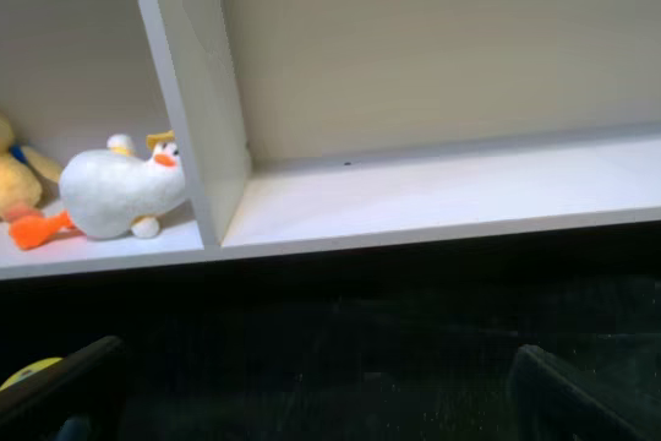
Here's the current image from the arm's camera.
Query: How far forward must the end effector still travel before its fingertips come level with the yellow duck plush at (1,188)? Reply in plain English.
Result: For the fingertips to be even with the yellow duck plush at (1,188), the arm must advance 28.7 centimetres.
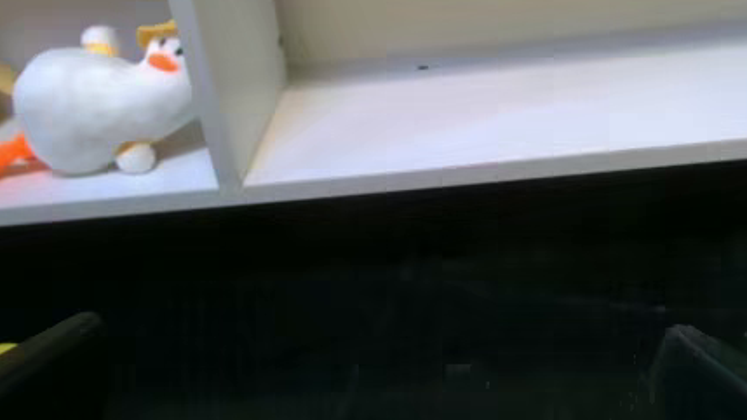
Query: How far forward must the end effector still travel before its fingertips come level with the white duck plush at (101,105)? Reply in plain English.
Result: For the fingertips to be even with the white duck plush at (101,105), the arm must advance 22.2 centimetres.
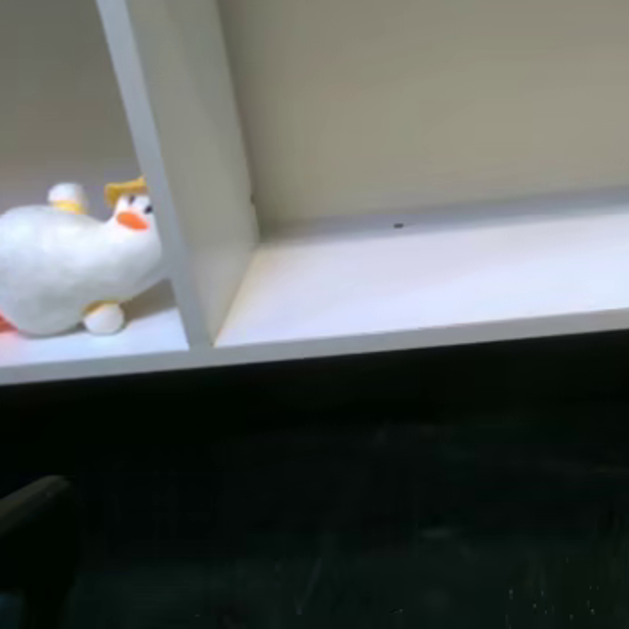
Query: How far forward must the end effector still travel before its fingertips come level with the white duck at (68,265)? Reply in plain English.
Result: For the fingertips to be even with the white duck at (68,265), the arm must advance 22.2 centimetres.
